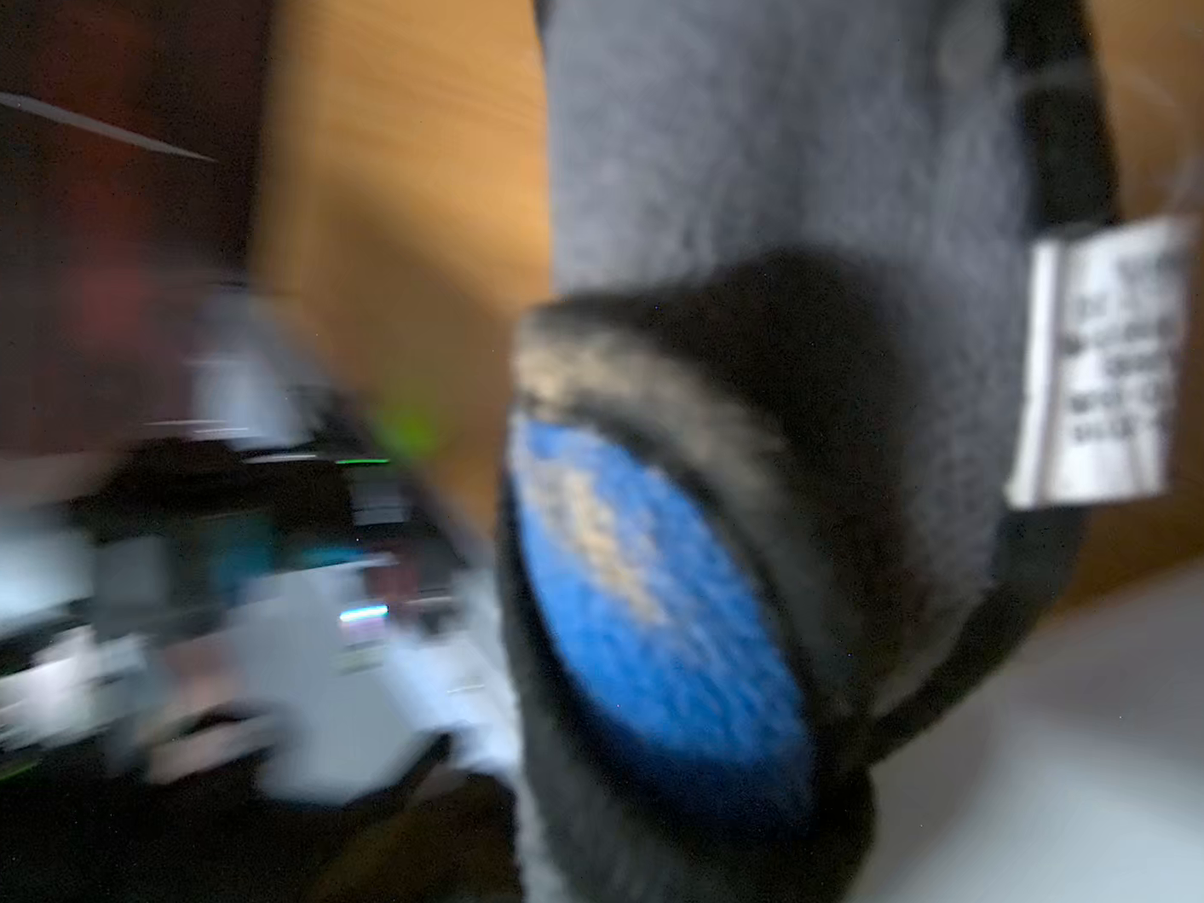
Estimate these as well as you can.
I need the width of the white tag located at (1108, 280). Reply in plain English.
It measures about 15 millimetres.
